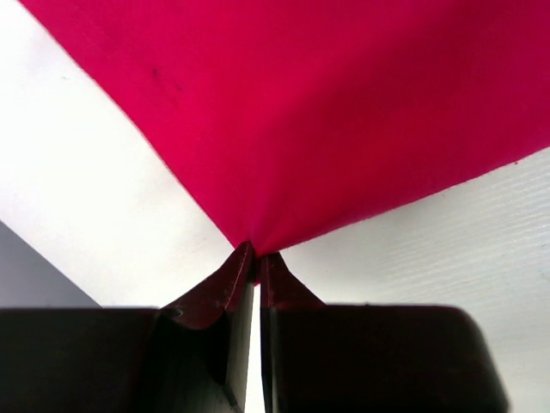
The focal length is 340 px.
depth order the spot at pixel (488,78) vs the spot at pixel (103,36) - farther = the spot at pixel (103,36)
depth order the spot at pixel (50,207) vs the spot at pixel (193,119) - farther = the spot at pixel (50,207)
depth order the spot at pixel (82,355) vs the spot at pixel (520,53) - farther = the spot at pixel (520,53)
the spot at pixel (479,261) depth from viewpoint = 146 mm
